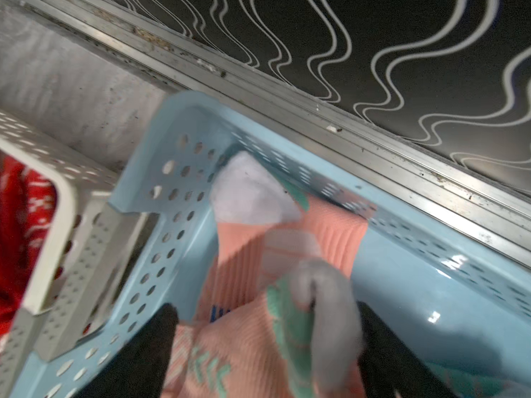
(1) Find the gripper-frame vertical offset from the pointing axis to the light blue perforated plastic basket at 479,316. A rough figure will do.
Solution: down 5 centimetres
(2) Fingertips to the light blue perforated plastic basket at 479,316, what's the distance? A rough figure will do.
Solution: 15 centimetres
